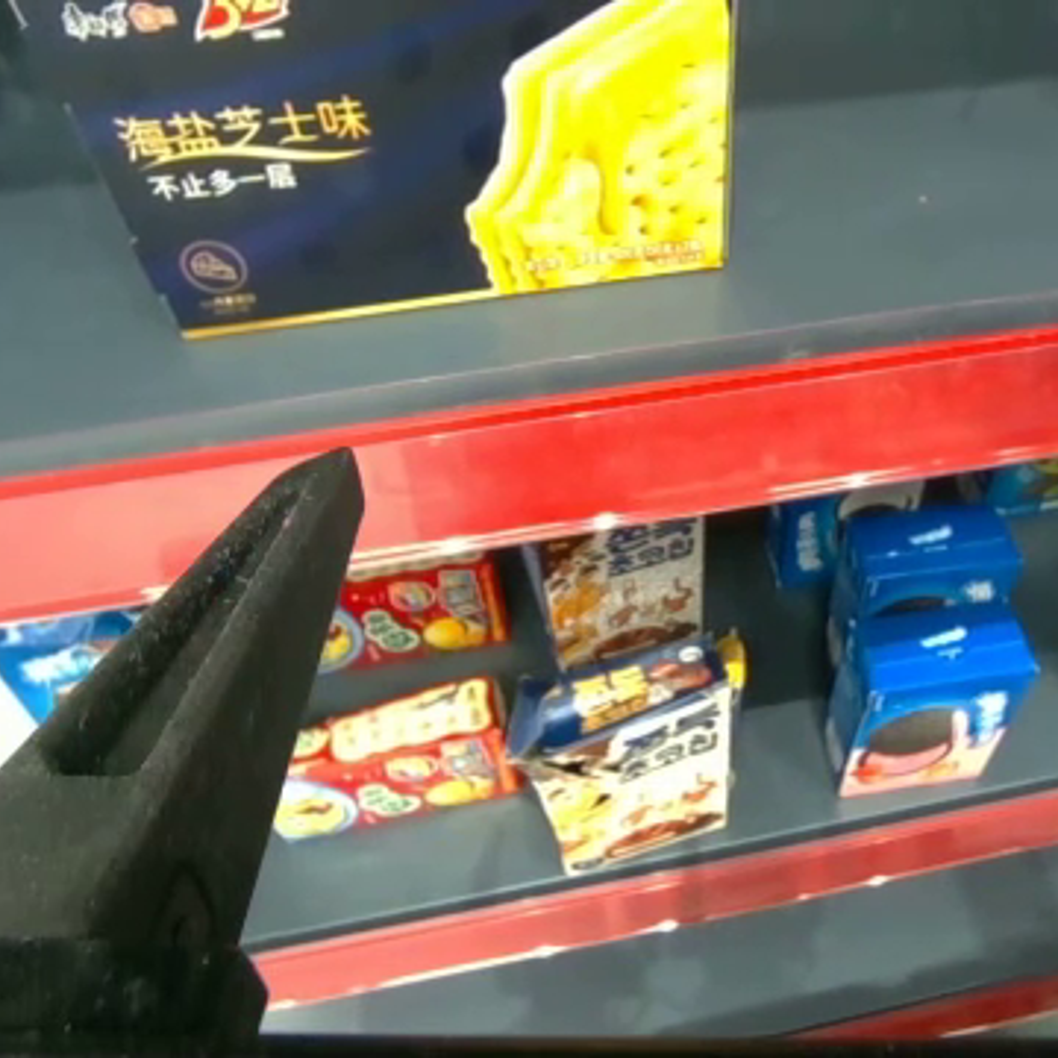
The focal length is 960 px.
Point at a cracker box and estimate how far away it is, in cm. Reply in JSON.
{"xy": [374, 157], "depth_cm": 24.6}
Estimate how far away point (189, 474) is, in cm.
25.1
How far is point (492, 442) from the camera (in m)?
0.264
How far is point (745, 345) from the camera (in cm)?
27.2
